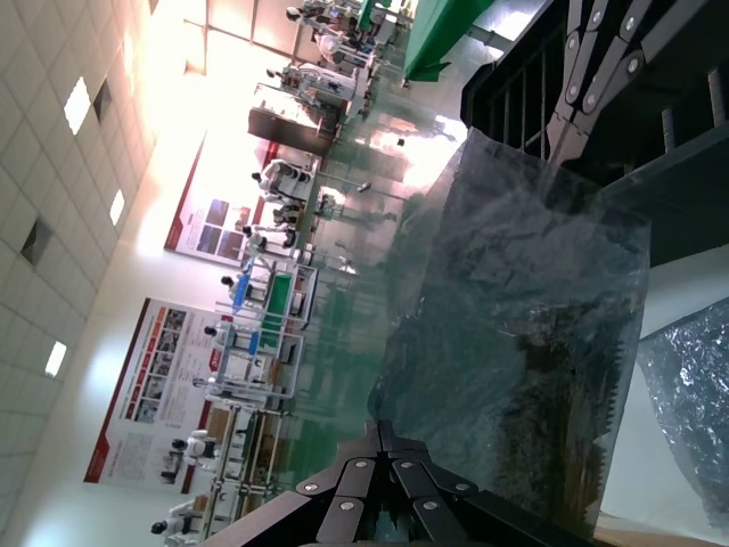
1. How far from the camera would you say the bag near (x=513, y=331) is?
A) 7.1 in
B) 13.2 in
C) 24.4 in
A
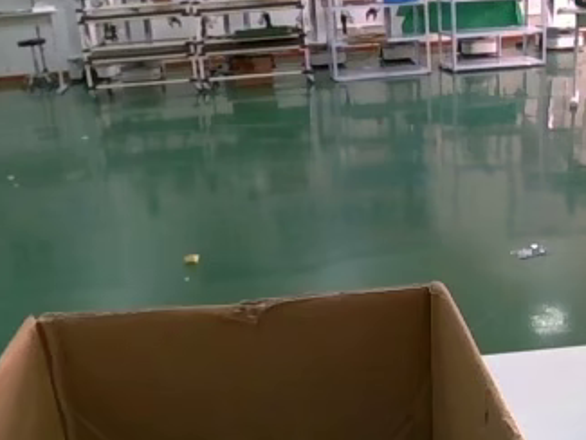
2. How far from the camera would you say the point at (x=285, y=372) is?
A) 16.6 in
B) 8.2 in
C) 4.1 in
A
